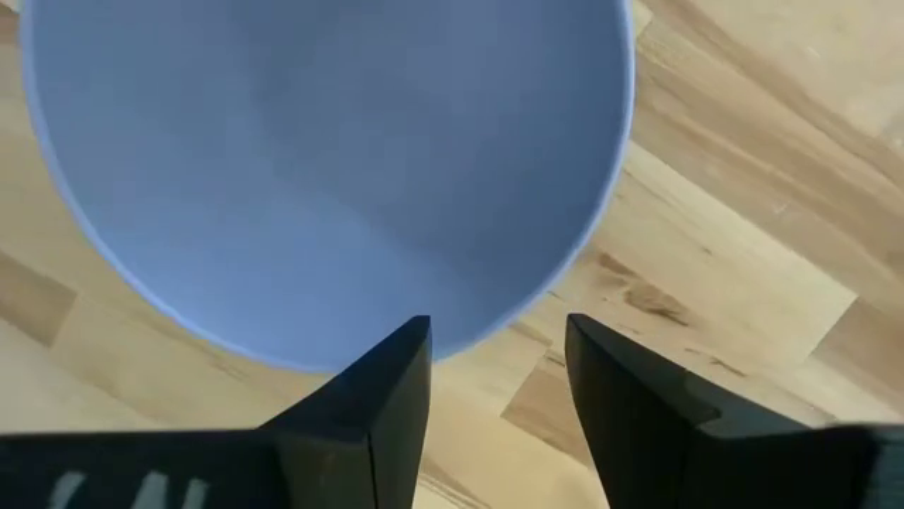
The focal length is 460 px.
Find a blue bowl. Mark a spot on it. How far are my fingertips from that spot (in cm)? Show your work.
Where the fingertips would meet: at (504, 334), depth ≈ 10.9 cm
Blue bowl: at (334, 161), depth ≈ 17.8 cm
Ahead = object depth − fingertip depth = 17.8 − 10.9 = 6.9 cm
Right of the fingertips ≈ -6.0 cm
Down from the fingertips ≈ -5.5 cm
Distance = √(ahead² + right² + down²) = √(6.9² + (-6.0)² + (-5.5)²) = 10.7 cm
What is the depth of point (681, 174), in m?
0.19
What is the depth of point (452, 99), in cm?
17.4
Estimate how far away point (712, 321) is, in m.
0.20
